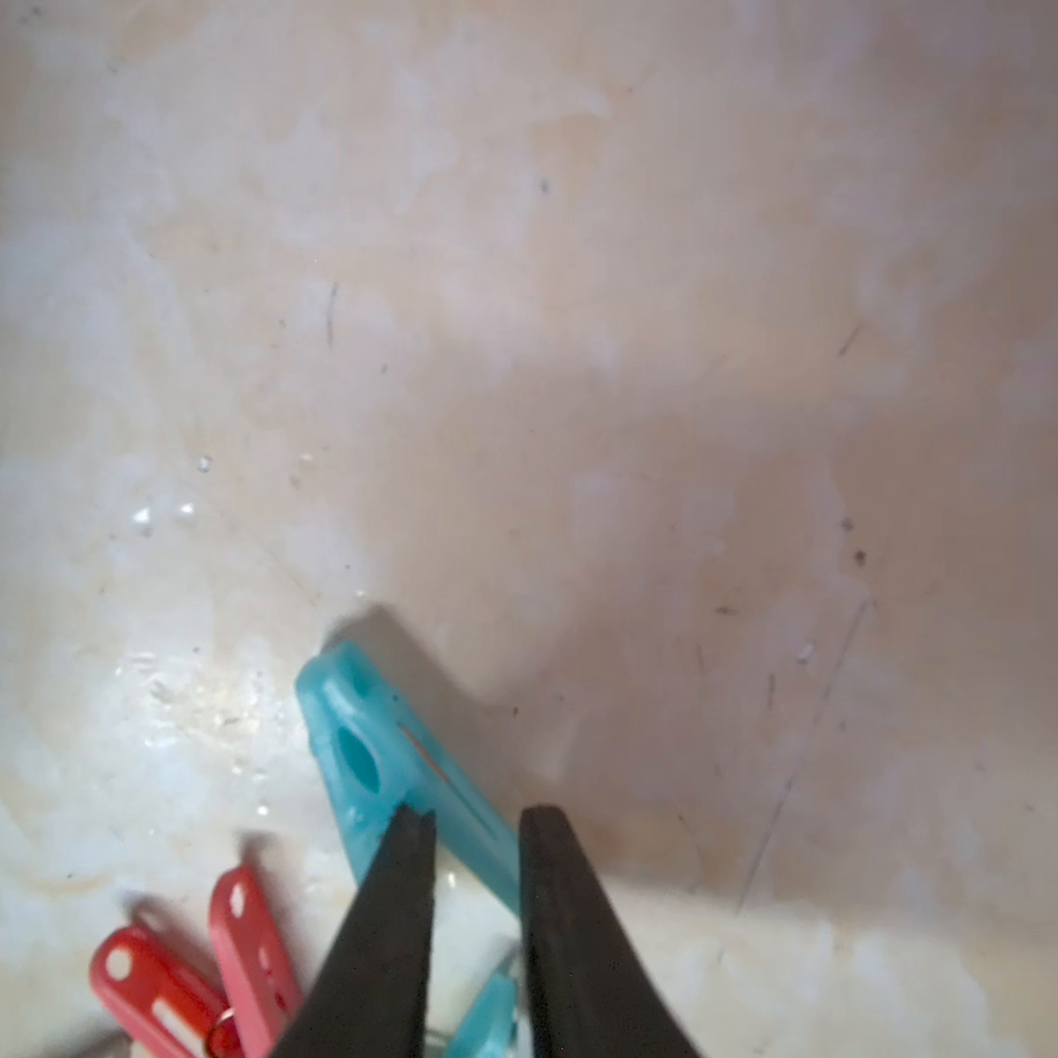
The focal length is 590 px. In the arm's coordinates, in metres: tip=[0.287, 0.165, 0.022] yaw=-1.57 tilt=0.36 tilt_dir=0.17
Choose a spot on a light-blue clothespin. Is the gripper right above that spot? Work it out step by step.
Light-blue clothespin: pixel (386, 765)
Spot straight below the gripper: (497, 841)
Offset right in the picture ≈ -0.018 m
Offset up in the picture ≈ 0.015 m
Picture right, in the arm's axes = (cos(yaw), sin(yaw)) = (cos(-1.57), sin(-1.57)) = (0.001, -1.000)
Picture up, in the arm's axes = (-sin(yaw), cos(yaw)) = (1.000, 0.001)
Move = offset right × picture right + offset up × picture up = -0.018 × (0.001, -1.000) + 0.015 × (1.000, 0.001) = (0.015, 0.018) m
New position = tip + move = (0.287, 0.165) + (0.015, 0.018) = (0.302, 0.183) m
Length of the move = √(0.015² + 0.018²) = 0.023 m
Lined up (within 0.02 m)? 0.023 ≥ 0.02, so no
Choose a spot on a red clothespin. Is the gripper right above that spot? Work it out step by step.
Red clothespin: pixel (263, 989)
Spot straight below the gripper: (497, 841)
Offset right in the picture ≈ -0.042 m
Offset up in the picture ≈ -0.028 m
Picture right, in the arm's axes = (cos(yaw), sin(yaw)) = (cos(-1.57), sin(-1.57)) = (0.001, -1.000)
Picture up, in the arm's axes = (-sin(yaw), cos(yaw)) = (1.000, 0.001)
Move = offset right × picture right + offset up × picture up = -0.042 × (0.001, -1.000) + (-0.028) × (1.000, 0.001) = (-0.028, 0.042) m
New position = tip + move = (0.287, 0.165) + (-0.028, 0.042) = (0.259, 0.207) m
Length of the move = √((-0.028)² + 0.042²) = 0.050 m
Lined up (within 0.02 m)? 0.050 ≥ 0.02, so no
